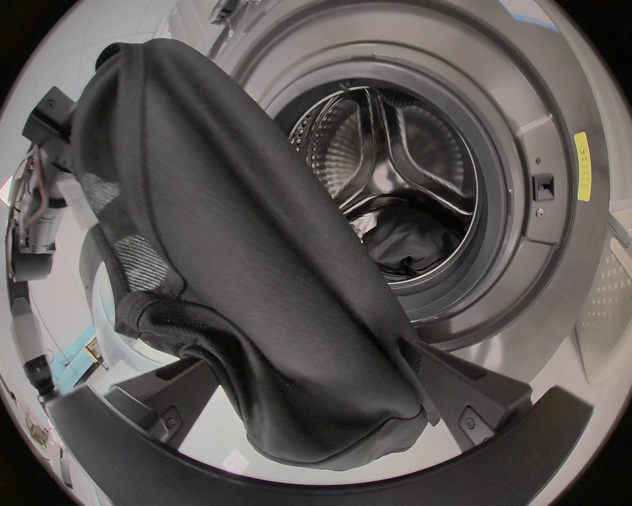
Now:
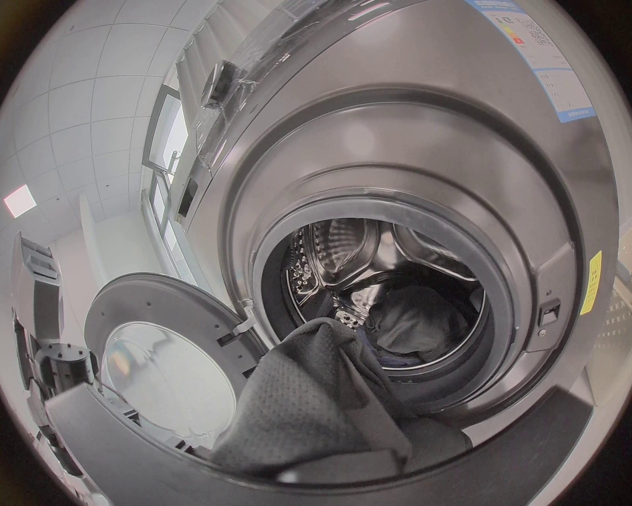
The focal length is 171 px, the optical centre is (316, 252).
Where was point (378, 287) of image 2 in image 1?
[372, 215]
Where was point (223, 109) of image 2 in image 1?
[229, 21]
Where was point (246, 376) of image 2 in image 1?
hidden
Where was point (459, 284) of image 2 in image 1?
[454, 216]
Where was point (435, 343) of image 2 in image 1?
[428, 253]
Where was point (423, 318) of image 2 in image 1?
[415, 231]
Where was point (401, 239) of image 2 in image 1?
[398, 164]
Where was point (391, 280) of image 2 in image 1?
[385, 207]
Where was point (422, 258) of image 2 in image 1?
[418, 183]
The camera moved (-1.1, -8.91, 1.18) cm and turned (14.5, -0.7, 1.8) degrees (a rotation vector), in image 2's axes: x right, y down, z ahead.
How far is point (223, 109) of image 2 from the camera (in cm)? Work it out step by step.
In image 1: (229, 21)
Lens distortion: too large to triangulate
Estimated depth ≈ 13.6 cm
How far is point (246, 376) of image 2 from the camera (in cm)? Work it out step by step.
In image 1: hidden, so can't triangulate
Estimated depth ≈ 25.4 cm
